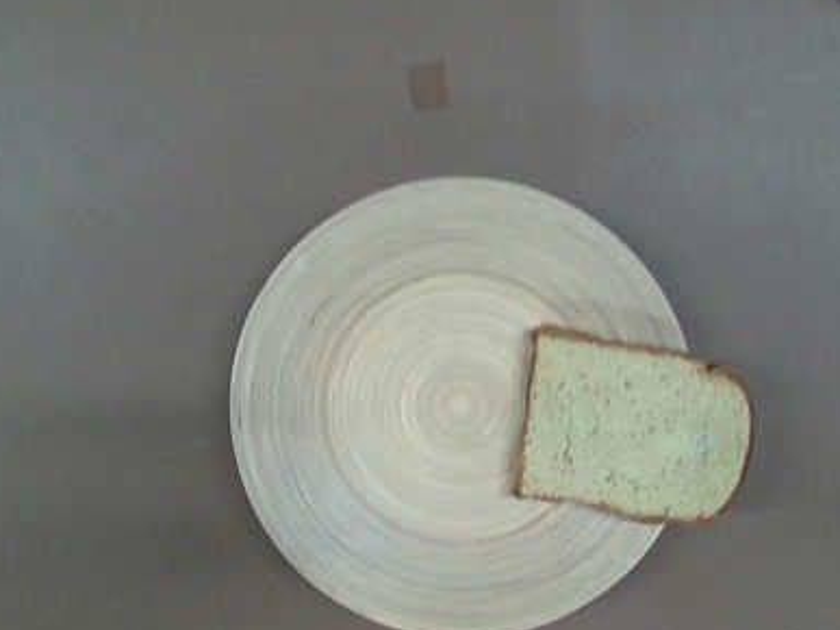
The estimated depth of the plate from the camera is 22.3 in.
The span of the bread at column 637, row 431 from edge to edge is 5.5 in.
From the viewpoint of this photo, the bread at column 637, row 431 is 20.9 in away.
